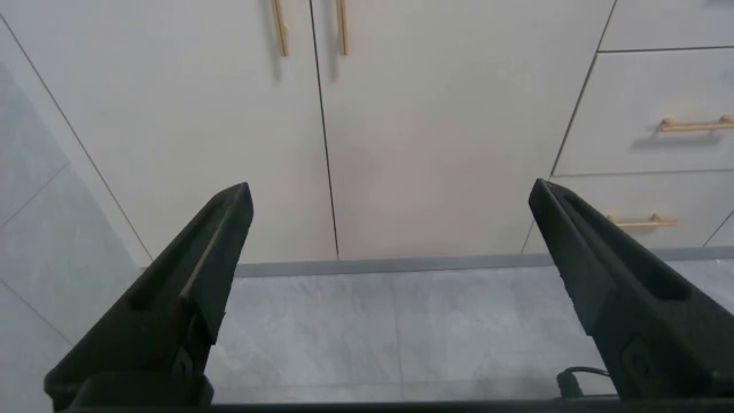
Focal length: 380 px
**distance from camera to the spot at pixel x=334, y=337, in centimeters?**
84.4 cm

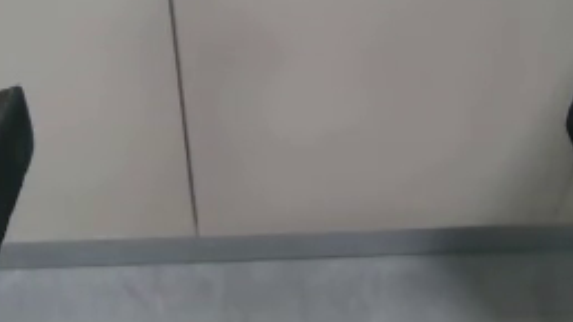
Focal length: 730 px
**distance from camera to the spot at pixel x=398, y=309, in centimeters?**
92.2 cm

